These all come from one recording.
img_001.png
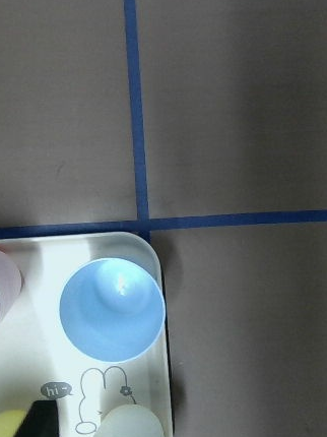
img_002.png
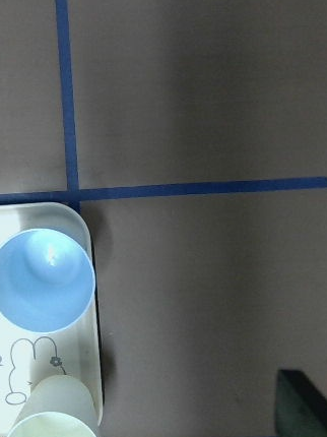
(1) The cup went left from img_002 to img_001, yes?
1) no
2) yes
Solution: 1)
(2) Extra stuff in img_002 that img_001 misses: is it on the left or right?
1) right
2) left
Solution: 1)
